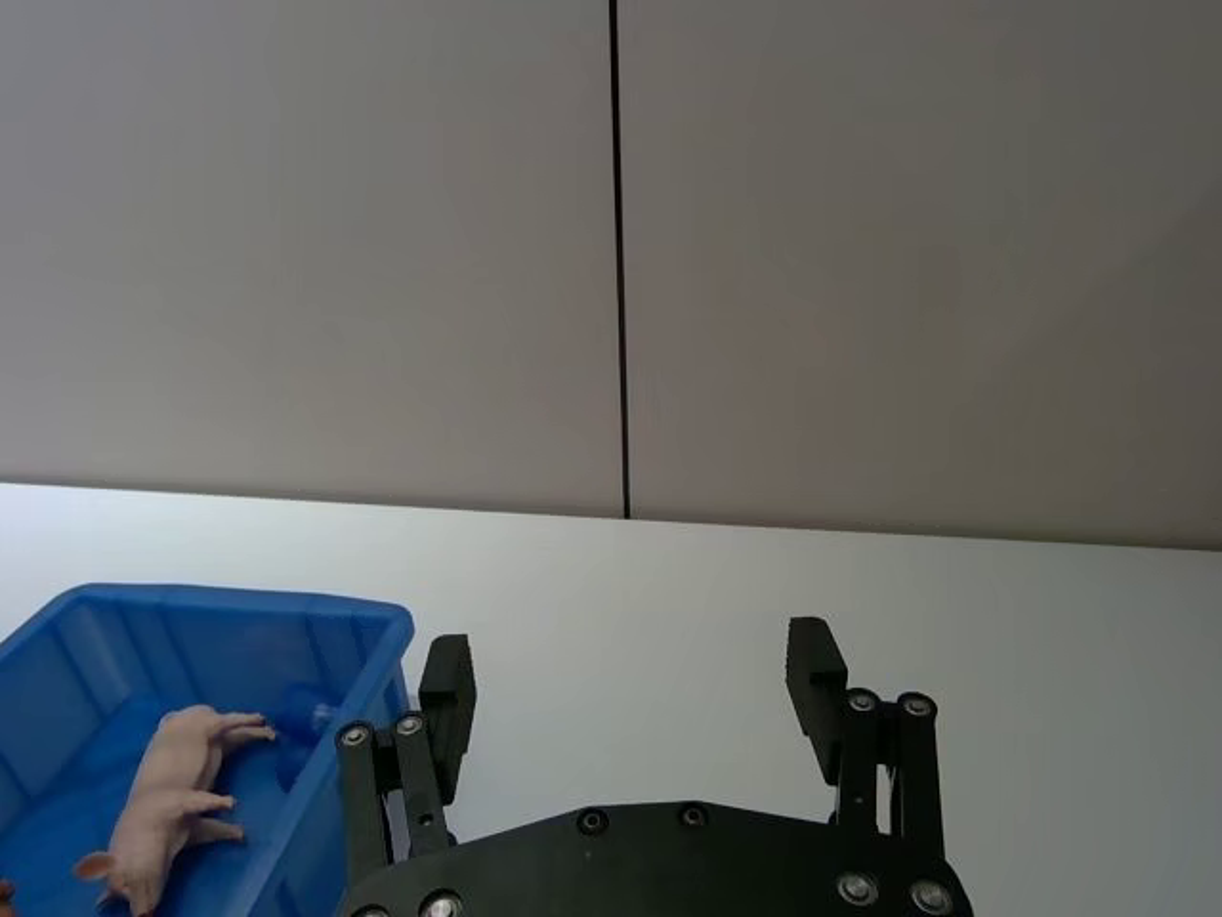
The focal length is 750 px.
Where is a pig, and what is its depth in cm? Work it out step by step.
Position in the image: (172, 801)
Endpoints: (135, 784), (228, 839)
Size in the image = √((228 − 135)² + (839 − 784)²) = 108 px
Actual size ≈ 4.5 cm
Depth = focal length × actual size ÷ size in the image = 750 × 4.5 ÷ 108 = 31.2 cm
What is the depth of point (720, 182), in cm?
41.7
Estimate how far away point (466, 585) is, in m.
0.463
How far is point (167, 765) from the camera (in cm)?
31.5
